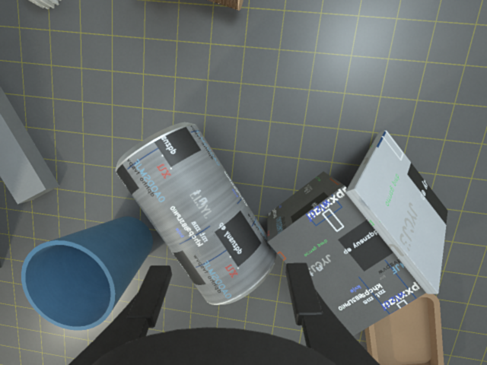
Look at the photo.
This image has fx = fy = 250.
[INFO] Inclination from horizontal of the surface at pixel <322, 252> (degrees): 0
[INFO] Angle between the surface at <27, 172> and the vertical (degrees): 90
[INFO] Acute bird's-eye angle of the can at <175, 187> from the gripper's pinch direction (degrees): 59
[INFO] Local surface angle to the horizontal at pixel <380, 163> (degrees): 49
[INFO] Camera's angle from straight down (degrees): 12
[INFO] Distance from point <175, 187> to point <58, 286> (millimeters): 126
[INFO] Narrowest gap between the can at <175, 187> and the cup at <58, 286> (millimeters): 28
